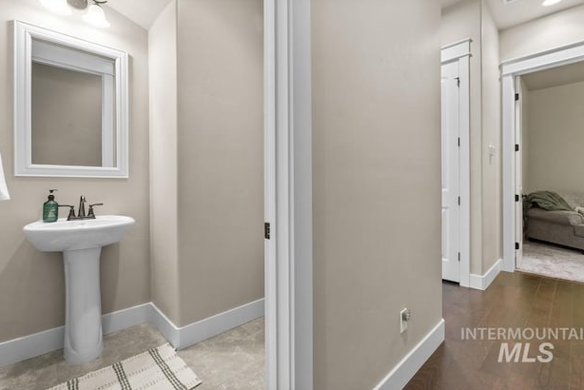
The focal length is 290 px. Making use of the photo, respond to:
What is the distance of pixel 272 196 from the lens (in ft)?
3.13

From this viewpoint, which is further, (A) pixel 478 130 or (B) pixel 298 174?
(A) pixel 478 130

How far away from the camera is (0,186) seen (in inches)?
51.6

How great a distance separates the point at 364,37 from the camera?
3.93 ft

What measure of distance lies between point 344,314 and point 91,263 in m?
1.54

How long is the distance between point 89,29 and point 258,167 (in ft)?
4.82

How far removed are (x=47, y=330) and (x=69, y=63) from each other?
1.73 meters

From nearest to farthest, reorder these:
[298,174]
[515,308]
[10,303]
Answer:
[298,174]
[10,303]
[515,308]

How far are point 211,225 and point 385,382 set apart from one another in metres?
1.36

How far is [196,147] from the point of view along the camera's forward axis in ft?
6.21

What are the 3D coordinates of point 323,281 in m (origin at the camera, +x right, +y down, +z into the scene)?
(0.11, 0.31, 1.03)

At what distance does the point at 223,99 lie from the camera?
2.02 meters

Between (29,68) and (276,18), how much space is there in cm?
174

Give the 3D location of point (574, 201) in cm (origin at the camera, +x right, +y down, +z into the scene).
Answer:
(488, 10, 497)

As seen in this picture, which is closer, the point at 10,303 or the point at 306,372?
the point at 306,372

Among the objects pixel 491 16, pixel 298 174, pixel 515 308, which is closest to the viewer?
pixel 298 174

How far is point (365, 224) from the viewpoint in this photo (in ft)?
3.98

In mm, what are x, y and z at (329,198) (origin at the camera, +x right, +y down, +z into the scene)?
(137, 12, 1046)

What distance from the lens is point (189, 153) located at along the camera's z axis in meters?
1.86

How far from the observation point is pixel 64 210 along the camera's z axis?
1892mm

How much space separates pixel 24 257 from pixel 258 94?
1.84 meters

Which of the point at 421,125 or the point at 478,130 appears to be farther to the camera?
the point at 478,130

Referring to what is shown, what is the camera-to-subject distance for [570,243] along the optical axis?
13.3ft
